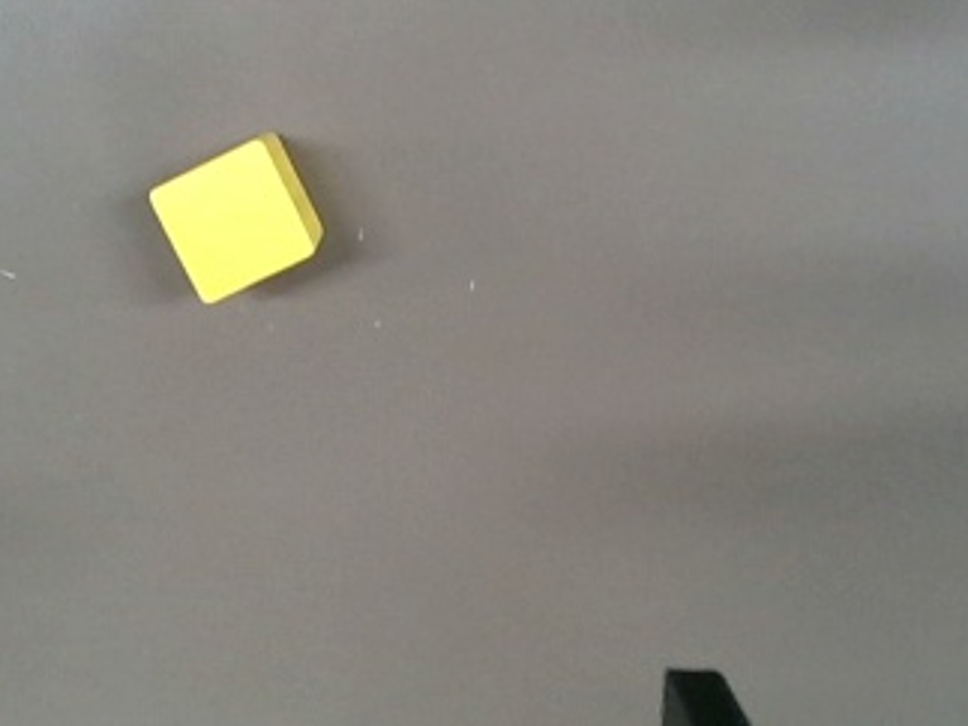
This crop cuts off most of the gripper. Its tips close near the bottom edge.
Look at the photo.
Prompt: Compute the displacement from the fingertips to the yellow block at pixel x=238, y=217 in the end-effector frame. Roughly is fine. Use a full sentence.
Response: The move that takes the tool tip to the yellow block at pixel x=238, y=217, in its own frame, is 5 centimetres to the left, 5 centimetres up and 29 centimetres forward.

